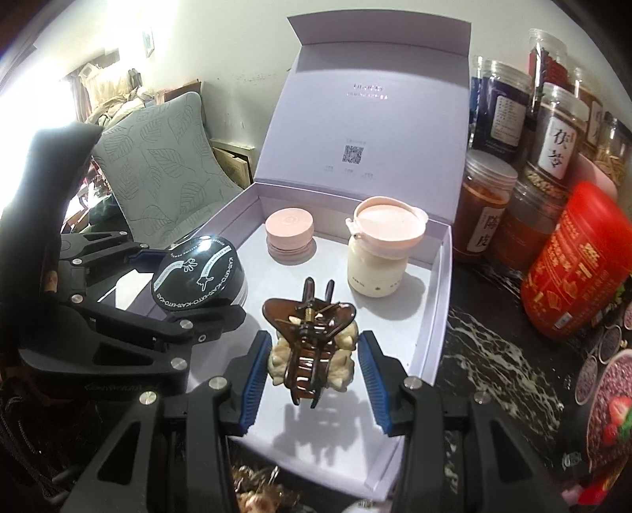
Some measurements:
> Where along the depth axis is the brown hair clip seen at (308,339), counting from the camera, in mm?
106 mm
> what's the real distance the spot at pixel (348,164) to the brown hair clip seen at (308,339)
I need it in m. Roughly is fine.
0.19 m
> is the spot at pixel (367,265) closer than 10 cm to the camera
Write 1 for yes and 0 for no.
0
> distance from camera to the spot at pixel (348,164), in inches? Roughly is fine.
9 in
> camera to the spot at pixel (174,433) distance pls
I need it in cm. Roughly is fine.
6 cm
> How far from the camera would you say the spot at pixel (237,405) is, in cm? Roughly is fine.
7 cm
